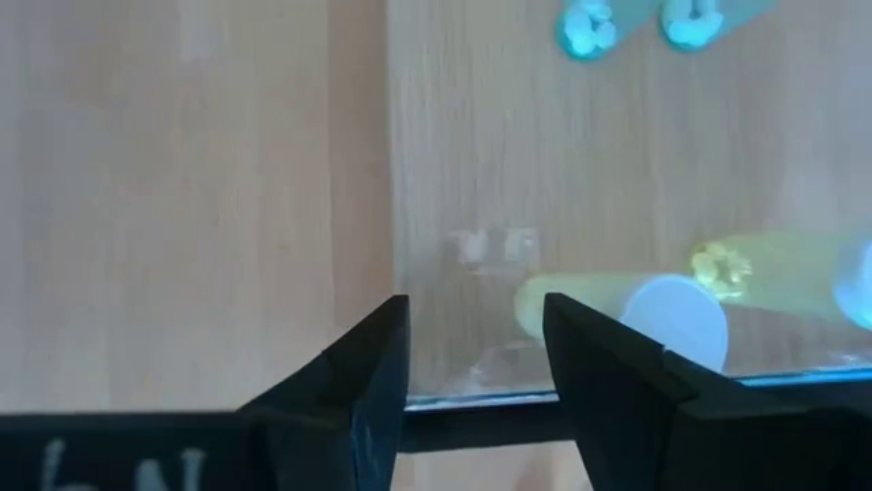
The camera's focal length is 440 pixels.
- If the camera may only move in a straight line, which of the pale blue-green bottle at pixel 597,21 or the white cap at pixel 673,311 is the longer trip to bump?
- the pale blue-green bottle
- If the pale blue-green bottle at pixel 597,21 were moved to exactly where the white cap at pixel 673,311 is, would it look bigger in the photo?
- yes
